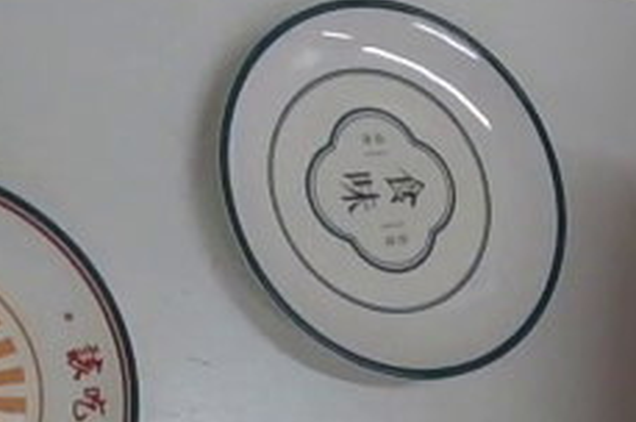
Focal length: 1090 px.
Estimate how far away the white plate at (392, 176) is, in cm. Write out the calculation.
Physical span ≈ 18.0 cm
Edge pixels: (305, 11), (481, 364)
Apparent span = √((481 − 305)² + (364 − 11)²) = 394 px
Depth = focal length × physical span ÷ apparent span = 1090 × 18.0 ÷ 394 = 49.8 cm
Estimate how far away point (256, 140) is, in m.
0.48
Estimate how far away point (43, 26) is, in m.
0.46
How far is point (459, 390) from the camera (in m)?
0.50
